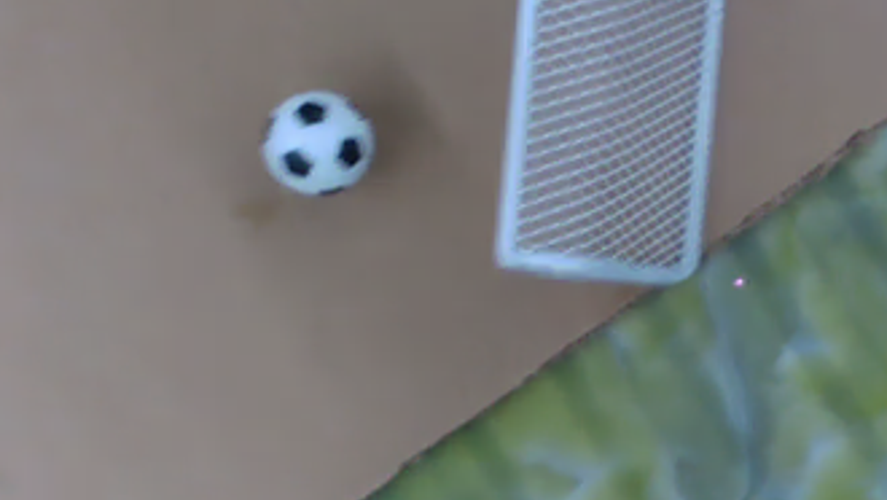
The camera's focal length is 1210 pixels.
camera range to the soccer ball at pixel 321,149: 0.40 meters
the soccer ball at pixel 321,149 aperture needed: 0.04 meters
